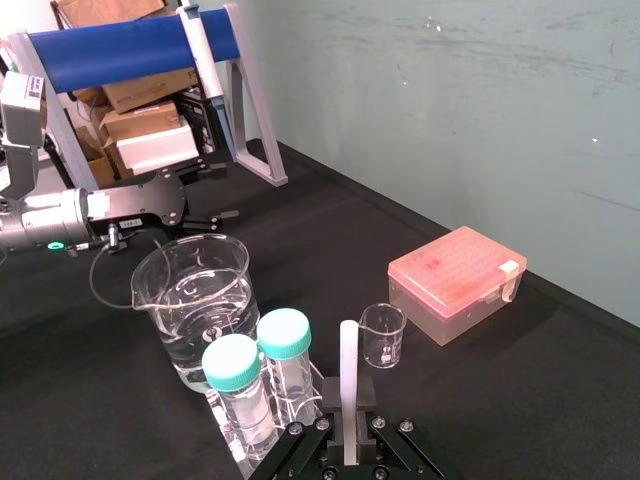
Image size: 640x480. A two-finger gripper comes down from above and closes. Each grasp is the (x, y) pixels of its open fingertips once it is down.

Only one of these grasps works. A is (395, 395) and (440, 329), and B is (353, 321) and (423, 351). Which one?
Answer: B

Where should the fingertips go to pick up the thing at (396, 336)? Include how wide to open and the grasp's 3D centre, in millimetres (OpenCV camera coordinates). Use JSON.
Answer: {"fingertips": [[348, 339], [417, 342]], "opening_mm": 63, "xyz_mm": [55, 89, 370]}

